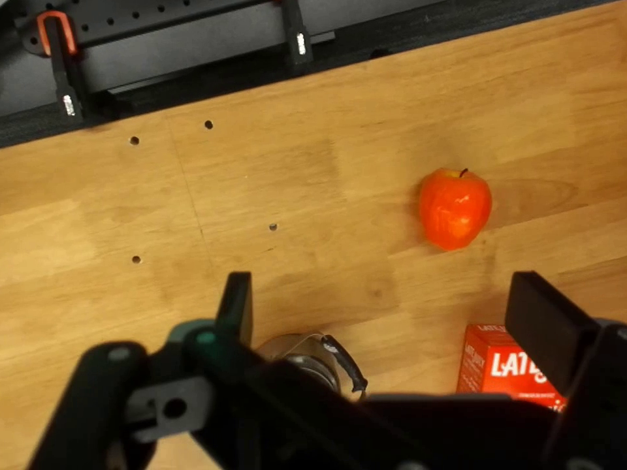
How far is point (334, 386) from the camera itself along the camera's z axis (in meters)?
0.531

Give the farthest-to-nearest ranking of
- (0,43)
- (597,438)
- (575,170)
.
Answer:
(575,170), (0,43), (597,438)

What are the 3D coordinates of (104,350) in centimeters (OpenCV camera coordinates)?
(-4.6, 2.5, 10.3)

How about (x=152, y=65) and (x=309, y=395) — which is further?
(x=152, y=65)

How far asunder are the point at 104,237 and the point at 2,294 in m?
0.134

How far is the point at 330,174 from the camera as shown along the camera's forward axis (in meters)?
0.535

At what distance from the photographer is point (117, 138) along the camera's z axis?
1.637ft

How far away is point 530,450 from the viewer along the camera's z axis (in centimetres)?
8.4

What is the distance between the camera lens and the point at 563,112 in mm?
548

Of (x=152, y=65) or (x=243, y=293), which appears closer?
(x=243, y=293)

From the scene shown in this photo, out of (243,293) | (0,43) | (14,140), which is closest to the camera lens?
(243,293)

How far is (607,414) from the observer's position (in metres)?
0.085

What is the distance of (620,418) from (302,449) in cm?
5.5

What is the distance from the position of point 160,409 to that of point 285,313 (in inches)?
18.38

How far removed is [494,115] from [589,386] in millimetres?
498

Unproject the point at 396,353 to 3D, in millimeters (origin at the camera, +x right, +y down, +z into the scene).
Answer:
(104, 149, 603)

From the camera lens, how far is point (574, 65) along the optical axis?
1.758 feet

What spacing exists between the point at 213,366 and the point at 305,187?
44.1 centimetres

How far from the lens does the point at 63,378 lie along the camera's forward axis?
1.848ft

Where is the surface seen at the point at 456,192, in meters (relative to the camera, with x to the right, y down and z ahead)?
(0.146, -0.044, 0.493)

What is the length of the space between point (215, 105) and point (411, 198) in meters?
0.241

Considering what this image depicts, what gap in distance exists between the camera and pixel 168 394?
0.108 metres

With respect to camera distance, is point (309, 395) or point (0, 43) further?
point (0, 43)
